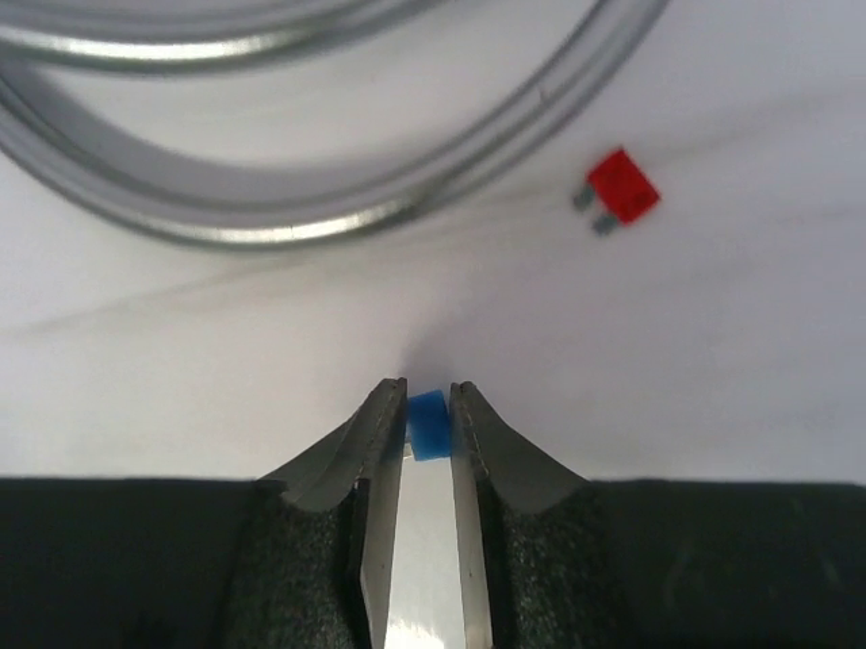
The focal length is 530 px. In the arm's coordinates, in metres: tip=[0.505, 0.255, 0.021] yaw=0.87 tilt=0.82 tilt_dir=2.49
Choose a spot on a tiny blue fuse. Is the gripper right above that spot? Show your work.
Tiny blue fuse: at (429, 426)
Spot straight below the gripper: (416, 392)
Offset right in the picture: about 0.004 m
Offset up in the picture: about -0.007 m
Picture right, in the arm's axes = (cos(yaw), sin(yaw)) = (cos(0.87), sin(0.87)) = (0.645, 0.764)
Picture up, in the arm's axes = (-sin(yaw), cos(yaw)) = (-0.764, 0.645)
Move = offset right * picture right + offset up * picture up = 0.004 * (0.645, 0.764) + (-0.007) * (-0.764, 0.645) = (0.008, -0.001) m
New position = tip + move = (0.505, 0.255) + (0.008, -0.001) = (0.513, 0.254) m
Length of the move = sqrt(0.008^2 + (-0.001)^2) = 0.008 m
Lined up (within 0.02 m)? 0.008 < 0.02, so yes
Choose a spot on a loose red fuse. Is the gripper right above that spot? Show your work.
Loose red fuse: at (623, 184)
Spot straight below the gripper: (416, 392)
Offset right in the picture: about 0.054 m
Offset up in the picture: about 0.056 m
Picture right, in the arm's axes = (cos(yaw), sin(yaw)) = (cos(0.87), sin(0.87)) = (0.645, 0.764)
Picture up, in the arm's axes = (-sin(yaw), cos(yaw)) = (-0.764, 0.645)
Move = offset right * picture right + offset up * picture up = 0.054 * (0.645, 0.764) + 0.056 * (-0.764, 0.645) = (-0.008, 0.077) m
New position = tip + move = (0.505, 0.255) + (-0.008, 0.077) = (0.497, 0.332) m
Length of the move = sqrt((-0.008)^2 + 0.077^2) = 0.077 m
Lined up (within 0.02 m)? 0.077 >= 0.02, so no
